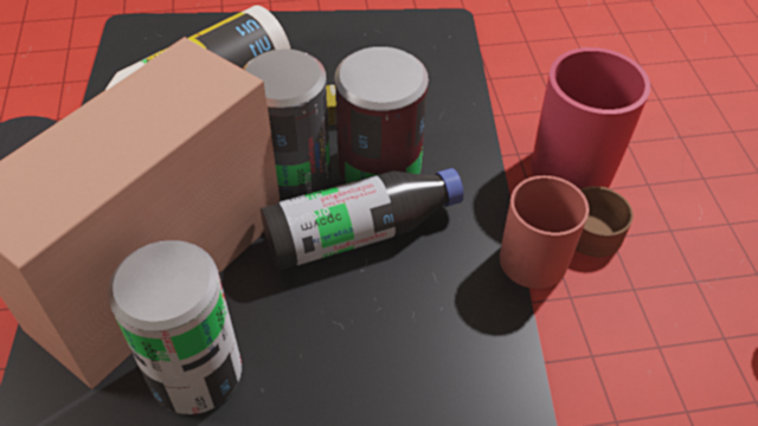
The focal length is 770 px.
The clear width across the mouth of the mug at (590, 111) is 7 centimeters.
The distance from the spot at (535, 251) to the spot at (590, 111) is 12 centimeters.
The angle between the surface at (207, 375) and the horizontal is 90 degrees.
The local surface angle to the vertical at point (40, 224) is 90 degrees.
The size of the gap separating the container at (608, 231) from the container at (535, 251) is 1 centimeter.
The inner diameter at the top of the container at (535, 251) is 5 centimeters.
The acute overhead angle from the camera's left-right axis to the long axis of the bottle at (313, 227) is 21 degrees.
